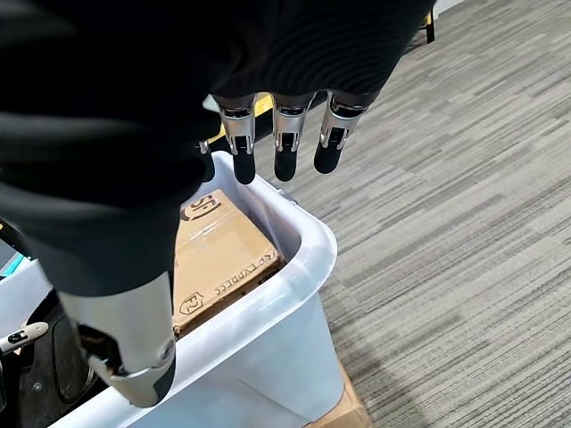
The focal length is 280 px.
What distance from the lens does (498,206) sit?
2.278 ft

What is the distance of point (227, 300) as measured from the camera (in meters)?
0.303

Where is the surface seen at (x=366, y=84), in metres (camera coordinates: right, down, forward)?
(0.029, -0.044, 0.086)

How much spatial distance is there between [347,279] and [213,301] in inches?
19.76

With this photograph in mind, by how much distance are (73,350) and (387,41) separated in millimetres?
494

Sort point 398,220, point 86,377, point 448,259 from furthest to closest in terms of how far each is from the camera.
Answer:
point 398,220, point 448,259, point 86,377

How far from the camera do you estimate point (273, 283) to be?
21.4 centimetres

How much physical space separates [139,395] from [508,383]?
23.33 inches

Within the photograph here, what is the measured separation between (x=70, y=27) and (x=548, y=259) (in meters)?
0.783

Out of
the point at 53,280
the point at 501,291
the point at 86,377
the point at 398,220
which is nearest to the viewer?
the point at 53,280

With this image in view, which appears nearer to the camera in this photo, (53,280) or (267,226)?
(53,280)

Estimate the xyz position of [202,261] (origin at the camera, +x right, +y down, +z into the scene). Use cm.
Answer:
(-9.1, 4.4, 36.7)

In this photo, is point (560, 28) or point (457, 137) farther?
point (560, 28)

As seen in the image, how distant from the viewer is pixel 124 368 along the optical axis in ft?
0.261

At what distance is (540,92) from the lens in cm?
91.0

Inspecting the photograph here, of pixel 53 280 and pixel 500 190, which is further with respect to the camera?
pixel 500 190

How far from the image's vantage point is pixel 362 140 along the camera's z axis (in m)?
1.160

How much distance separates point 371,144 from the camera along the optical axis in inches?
43.75

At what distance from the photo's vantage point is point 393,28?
6.8 centimetres

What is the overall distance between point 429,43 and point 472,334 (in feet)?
5.574

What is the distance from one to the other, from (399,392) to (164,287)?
577 mm

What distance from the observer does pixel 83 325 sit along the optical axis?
71 mm

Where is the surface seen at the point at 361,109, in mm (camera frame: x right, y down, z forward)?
(39, -52, 124)
